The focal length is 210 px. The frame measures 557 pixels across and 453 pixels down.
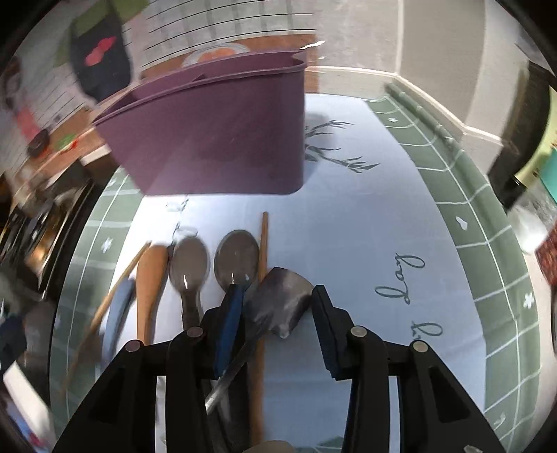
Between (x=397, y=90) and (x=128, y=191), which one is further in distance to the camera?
(x=397, y=90)

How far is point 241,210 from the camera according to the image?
174 mm

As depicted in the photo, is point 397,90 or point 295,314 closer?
point 295,314

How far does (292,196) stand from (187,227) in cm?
9.3

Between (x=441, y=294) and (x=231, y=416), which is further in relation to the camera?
(x=441, y=294)

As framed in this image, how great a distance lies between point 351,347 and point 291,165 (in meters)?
0.13

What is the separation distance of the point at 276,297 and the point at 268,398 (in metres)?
0.06

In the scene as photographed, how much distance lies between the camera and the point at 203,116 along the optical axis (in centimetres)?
11.8

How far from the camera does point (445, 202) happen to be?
158 millimetres

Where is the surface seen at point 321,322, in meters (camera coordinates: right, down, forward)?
(0.020, 0.039, 0.092)

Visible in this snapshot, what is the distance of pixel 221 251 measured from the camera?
15.3cm

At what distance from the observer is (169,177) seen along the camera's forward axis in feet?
0.57

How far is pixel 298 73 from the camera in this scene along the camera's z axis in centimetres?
9.5

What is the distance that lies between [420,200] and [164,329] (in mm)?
232

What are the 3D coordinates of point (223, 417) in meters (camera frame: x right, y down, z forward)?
(-0.030, 0.102, 0.086)

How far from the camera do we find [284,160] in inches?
5.88

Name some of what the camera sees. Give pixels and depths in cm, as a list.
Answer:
- straight chopstick (264, 244): 15.3 cm
- white-and-green mat (383, 215): 15.7 cm
- small metal spatula (284, 300): 11.6 cm
- wooden spoon (147, 278): 14.0 cm
- pale blue spoon (116, 313): 12.6 cm
- purple utensil holder (223, 139): 13.5 cm

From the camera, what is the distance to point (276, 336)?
0.379 feet
